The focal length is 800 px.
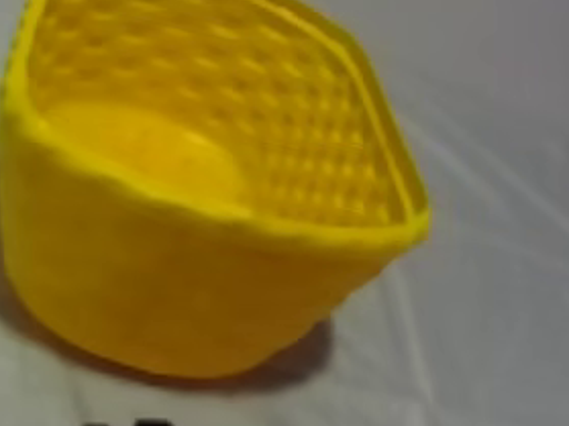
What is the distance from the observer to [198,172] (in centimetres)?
45.3

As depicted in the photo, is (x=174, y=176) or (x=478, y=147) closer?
(x=174, y=176)

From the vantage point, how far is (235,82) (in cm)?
45.2

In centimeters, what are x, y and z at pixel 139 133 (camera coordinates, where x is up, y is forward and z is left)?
(4.6, 45.2, 8.3)

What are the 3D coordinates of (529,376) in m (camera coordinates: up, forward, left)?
(-0.095, 0.455, -0.149)

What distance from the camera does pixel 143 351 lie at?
32.2 cm

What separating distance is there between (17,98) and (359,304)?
9.43 inches

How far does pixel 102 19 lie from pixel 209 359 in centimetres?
20.2

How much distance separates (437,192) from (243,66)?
194 mm

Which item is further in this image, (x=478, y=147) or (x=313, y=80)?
(x=478, y=147)

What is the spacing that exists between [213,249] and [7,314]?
0.11 meters

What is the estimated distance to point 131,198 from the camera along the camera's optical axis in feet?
0.86

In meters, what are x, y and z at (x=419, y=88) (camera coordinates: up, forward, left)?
(0.111, 0.699, -0.122)

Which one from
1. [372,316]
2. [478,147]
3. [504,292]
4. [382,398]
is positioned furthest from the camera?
[478,147]

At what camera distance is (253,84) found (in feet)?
1.47

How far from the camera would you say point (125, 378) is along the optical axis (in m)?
0.33

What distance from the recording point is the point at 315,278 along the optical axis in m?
0.31

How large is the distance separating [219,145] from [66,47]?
10.7 cm

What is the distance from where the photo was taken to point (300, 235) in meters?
0.28

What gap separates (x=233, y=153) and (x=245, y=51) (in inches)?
2.39

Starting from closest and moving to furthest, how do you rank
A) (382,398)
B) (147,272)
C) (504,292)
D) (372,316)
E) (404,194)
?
(147,272) → (404,194) → (382,398) → (372,316) → (504,292)

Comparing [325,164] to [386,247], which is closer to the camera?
[386,247]

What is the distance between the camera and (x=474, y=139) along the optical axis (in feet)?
2.19
